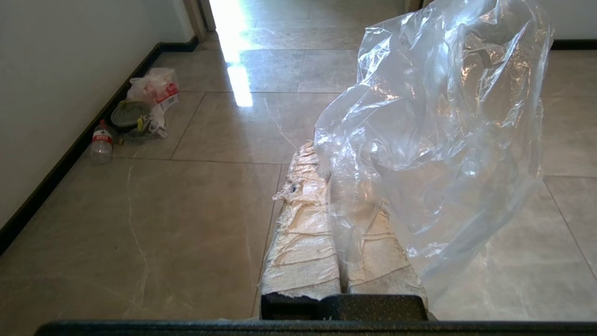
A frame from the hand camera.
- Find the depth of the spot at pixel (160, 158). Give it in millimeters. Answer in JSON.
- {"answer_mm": 1069}
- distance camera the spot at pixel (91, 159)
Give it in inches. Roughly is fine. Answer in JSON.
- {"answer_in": 43}
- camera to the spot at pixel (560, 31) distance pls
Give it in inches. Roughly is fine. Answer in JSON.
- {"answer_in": 52}
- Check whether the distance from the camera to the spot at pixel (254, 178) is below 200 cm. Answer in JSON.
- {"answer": true}
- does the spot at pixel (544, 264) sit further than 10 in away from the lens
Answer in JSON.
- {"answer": true}
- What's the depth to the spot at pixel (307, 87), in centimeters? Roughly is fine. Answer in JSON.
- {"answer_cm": 130}
